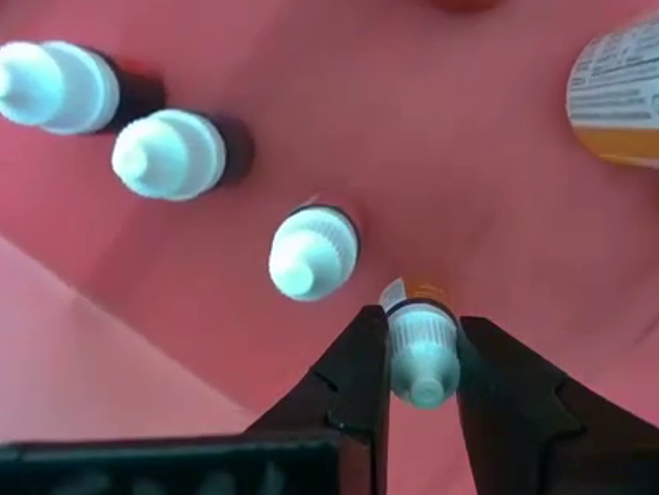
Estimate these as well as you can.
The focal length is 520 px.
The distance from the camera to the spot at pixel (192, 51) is 13.3 centimetres.
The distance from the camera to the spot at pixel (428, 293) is 12.6 centimetres.
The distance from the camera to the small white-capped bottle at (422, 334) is 9.4 centimetres.
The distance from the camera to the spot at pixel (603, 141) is 10.9 centimetres.
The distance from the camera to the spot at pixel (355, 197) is 13.7 centimetres.
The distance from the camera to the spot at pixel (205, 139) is 10.5 centimetres.
